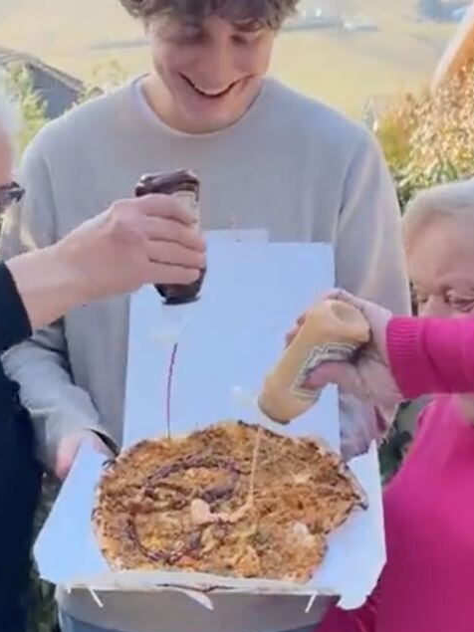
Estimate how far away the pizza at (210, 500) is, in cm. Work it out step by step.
Edges: (98, 484), (361, 505)
Real size ≈ 30.6 cm
Size in pixels = √((361 - 98)² + (505 - 484)²) = 264 px
Focal length ≈ 1310 px
Depth = focal length × real size / size in pixels = 1310 × 30.6 / 264 = 151.8 cm
